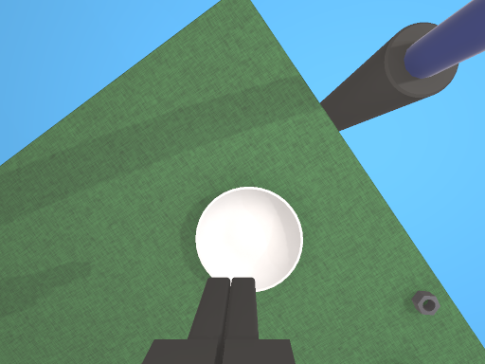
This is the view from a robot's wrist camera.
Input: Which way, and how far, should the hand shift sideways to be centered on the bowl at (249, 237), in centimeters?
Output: Right by 1.3cm.
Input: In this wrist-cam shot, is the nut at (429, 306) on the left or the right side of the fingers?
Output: Right.
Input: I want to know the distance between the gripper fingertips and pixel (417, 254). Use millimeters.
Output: 315mm.
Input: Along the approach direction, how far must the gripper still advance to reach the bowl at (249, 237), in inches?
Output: 7.8in.
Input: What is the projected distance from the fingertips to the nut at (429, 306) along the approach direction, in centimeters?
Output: 19.1cm.
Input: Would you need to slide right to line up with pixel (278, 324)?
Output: Yes.
